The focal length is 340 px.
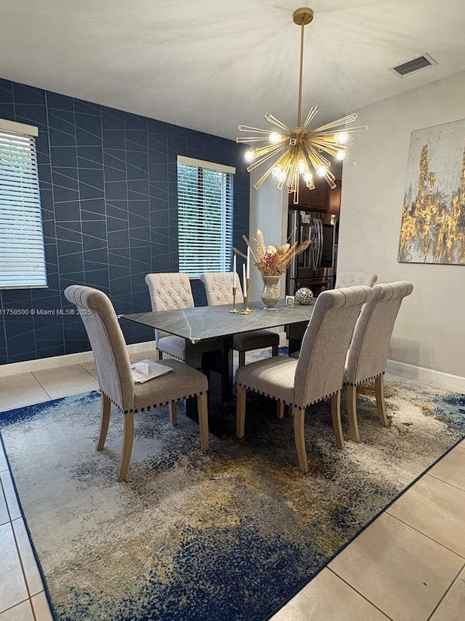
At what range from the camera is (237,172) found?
16.5 feet

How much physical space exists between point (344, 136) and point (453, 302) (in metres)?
1.99

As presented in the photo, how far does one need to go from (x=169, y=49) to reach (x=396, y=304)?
8.31ft

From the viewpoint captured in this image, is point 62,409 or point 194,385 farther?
point 62,409

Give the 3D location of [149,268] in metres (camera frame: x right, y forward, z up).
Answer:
(-1.04, 4.34, 0.52)

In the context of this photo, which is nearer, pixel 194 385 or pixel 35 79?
pixel 194 385

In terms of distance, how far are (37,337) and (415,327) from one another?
3924 mm

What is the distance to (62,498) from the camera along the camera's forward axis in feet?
5.74

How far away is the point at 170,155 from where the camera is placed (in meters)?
4.33

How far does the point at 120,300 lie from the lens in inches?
163

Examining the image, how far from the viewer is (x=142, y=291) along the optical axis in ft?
14.2

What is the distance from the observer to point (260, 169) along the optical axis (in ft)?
17.0

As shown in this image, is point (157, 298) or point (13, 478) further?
point (157, 298)

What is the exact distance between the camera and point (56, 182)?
11.8 feet

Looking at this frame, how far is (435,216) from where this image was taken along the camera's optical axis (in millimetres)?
3249

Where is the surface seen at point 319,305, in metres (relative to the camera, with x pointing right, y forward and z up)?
(0.43, 1.71, 0.03)

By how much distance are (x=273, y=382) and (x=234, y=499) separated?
0.65 meters

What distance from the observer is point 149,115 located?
3989 mm

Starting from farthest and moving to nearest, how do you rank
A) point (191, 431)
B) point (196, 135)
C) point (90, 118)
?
point (196, 135)
point (90, 118)
point (191, 431)

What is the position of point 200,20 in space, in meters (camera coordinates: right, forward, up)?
(-0.21, 2.33, 1.94)

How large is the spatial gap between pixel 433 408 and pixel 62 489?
2711 mm

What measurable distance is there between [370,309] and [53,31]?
2894 millimetres

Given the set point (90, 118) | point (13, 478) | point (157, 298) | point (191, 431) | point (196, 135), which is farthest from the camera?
point (196, 135)
